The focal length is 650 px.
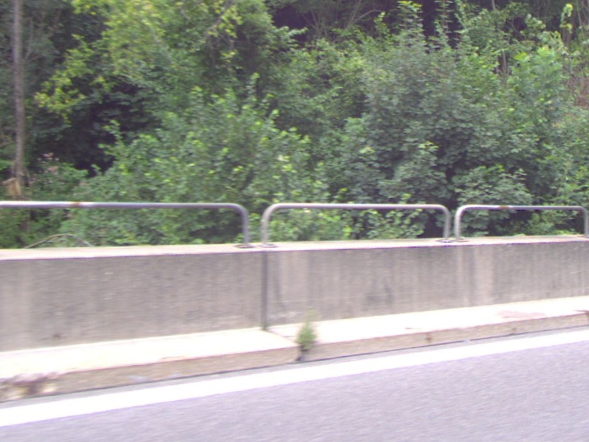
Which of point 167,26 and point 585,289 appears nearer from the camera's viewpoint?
point 585,289

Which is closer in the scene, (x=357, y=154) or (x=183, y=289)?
(x=183, y=289)

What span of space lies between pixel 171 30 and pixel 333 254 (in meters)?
9.06

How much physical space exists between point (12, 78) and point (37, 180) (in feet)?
7.42

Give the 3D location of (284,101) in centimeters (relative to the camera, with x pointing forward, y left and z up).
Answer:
(1447, 22, 258)

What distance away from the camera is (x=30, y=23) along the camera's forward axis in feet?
50.3

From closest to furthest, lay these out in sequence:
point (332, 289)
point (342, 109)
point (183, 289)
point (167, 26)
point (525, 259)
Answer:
point (183, 289), point (332, 289), point (525, 259), point (167, 26), point (342, 109)

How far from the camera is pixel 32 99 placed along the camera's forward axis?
15.5 meters

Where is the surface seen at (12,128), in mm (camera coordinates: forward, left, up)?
(15334, 6637, 2112)

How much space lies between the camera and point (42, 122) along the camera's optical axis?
50.8ft

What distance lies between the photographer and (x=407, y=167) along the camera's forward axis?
12456 millimetres

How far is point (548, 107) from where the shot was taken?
13973 millimetres

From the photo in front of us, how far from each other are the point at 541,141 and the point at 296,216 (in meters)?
6.69

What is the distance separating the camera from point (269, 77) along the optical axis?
14.5m

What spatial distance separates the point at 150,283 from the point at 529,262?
4.71 metres

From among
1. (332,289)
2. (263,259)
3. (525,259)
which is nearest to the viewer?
(263,259)

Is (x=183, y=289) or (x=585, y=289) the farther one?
(x=585, y=289)

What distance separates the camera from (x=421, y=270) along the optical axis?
7086 millimetres

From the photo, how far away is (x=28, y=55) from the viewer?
14780mm

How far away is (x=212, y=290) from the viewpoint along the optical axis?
588cm

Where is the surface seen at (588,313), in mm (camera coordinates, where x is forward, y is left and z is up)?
(7385, -3304, -1002)

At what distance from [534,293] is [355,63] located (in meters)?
9.21

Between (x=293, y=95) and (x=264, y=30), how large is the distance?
1974 mm
